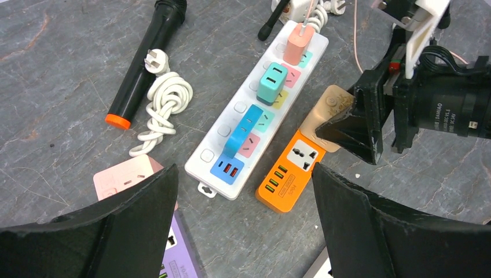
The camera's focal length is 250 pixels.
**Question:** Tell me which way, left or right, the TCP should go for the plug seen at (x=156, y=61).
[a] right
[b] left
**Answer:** b

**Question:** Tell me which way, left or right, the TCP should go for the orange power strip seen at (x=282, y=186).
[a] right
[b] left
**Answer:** a

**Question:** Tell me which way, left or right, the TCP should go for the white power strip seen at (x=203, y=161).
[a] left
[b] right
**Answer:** a

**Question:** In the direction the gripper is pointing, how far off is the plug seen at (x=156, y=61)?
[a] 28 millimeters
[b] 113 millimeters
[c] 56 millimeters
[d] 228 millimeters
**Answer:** d

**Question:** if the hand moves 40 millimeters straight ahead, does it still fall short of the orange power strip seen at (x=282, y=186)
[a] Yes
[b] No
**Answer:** a

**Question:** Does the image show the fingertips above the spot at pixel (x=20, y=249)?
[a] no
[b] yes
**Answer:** b

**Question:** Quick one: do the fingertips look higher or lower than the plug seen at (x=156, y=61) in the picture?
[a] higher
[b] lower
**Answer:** b

